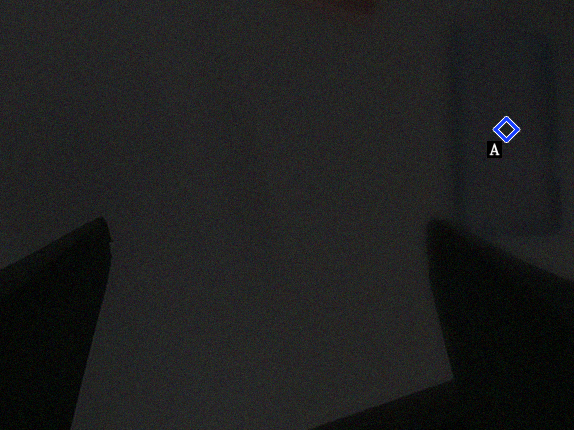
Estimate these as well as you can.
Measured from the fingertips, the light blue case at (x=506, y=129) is 29.7 centimeters away.
